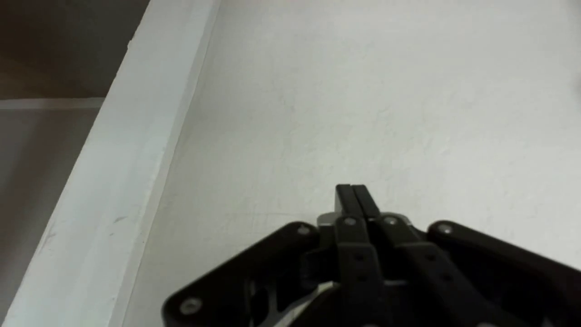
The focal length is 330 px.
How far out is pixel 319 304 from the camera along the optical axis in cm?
8.9

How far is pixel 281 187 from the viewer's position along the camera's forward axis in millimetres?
272

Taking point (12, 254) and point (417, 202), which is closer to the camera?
point (417, 202)

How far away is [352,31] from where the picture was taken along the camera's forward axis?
13.49 inches

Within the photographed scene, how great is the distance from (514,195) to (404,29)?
188 mm

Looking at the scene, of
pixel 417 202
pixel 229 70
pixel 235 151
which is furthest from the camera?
pixel 229 70

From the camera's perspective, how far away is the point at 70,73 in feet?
5.33

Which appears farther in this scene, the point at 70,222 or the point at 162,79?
the point at 162,79

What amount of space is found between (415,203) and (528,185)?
0.08 m

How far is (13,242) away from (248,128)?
180.7cm

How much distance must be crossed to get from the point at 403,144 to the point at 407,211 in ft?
0.19

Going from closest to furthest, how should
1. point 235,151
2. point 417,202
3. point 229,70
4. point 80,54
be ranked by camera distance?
point 417,202 < point 235,151 < point 229,70 < point 80,54

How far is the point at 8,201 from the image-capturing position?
1.65 metres

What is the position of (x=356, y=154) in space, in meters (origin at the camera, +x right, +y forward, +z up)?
(0.053, 0.275, 0.009)

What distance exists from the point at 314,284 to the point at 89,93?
2014 millimetres

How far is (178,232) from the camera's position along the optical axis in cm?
26.6

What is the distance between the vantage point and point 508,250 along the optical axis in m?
0.11

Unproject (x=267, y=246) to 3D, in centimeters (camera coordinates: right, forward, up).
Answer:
(-0.8, 11.0, -2.7)

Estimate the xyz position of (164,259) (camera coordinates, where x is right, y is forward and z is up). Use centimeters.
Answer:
(-9.9, 25.8, -7.3)

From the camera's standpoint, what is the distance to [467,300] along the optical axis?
0.08 meters

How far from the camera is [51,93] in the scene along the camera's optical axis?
1.80 meters

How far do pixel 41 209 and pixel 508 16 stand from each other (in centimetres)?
194.1

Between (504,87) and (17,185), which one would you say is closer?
(504,87)
